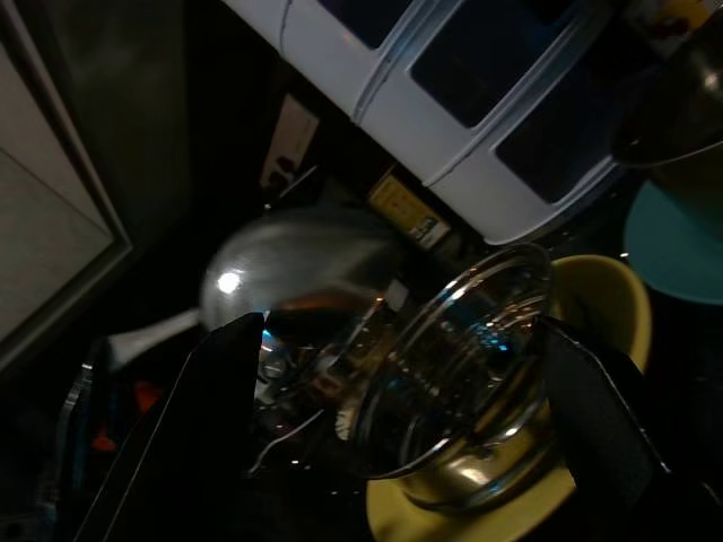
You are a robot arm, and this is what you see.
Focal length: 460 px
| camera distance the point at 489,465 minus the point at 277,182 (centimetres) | -83.8 |
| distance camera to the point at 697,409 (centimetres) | 18.2 |
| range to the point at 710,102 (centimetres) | 23.6 |
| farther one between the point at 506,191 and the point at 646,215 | point at 506,191 |
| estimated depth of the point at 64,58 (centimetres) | 64.5 |
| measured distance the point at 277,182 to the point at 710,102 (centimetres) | 89.9 |
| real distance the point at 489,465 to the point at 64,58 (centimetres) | 75.5 |
